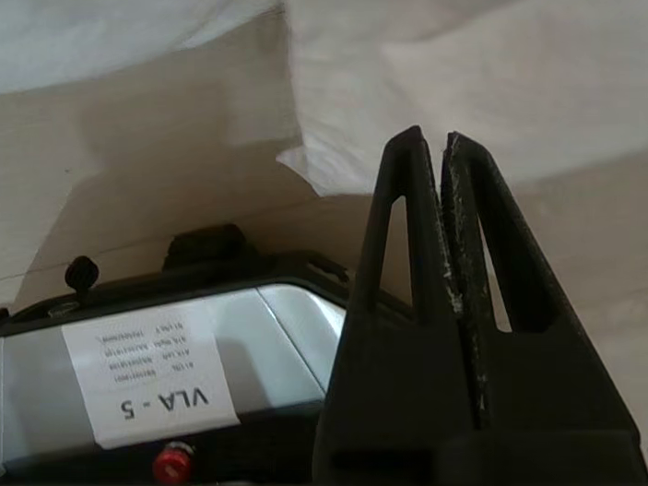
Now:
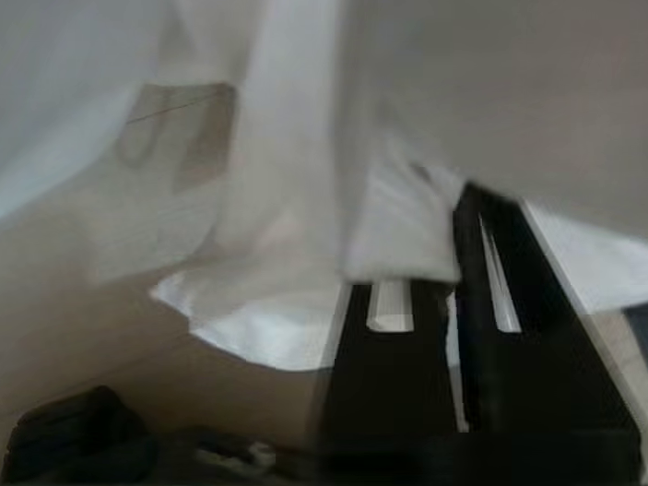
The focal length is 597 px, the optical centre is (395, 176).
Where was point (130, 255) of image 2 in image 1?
[263, 124]
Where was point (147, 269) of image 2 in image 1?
[276, 138]
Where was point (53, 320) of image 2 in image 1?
[200, 169]
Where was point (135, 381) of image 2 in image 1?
[257, 227]
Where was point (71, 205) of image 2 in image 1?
[221, 77]
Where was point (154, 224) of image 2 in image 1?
[284, 101]
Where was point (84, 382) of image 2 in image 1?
[219, 221]
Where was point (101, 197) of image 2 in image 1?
[245, 73]
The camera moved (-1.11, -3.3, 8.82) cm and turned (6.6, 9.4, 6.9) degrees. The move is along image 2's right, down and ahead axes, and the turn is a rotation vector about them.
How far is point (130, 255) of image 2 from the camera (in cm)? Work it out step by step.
Match in image 1: (263, 124)
Lens distortion: small
Without the rotation = (263, 124) rotated by (-6.6, -9.4, -6.9) degrees = (154, 215)
Shift in y = 215 − 255 = -40 px
Pixels from centre = 215 − 176 = 39 px
Depth = (focal length × move down − pixels from centre × move ahead) ÷ shift = (597 × (-3.3) − 39 × 8.82) ÷ (-40) = (-1970.1 − 343.98) ÷ (-40) = -2314.08 ÷ (-40) = 57.9 cm
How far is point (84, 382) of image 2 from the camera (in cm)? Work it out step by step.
Match in image 1: (219, 221)
Lens distortion: small
Without the rotation = (219, 221) rotated by (-6.6, -9.4, -6.9) degrees = (114, 325)
Shift in y = 325 − 382 = -57 px
Pixels from centre = 325 − 176 = 149 px
Depth = (focal length × move down − pixels from centre × move ahead) ÷ shift = (597 × (-3.3) − 149 × 8.82) ÷ (-57) = (-1970.1 − 1314.18) ÷ (-57) = -3284.28 ÷ (-57) = 57.6 cm
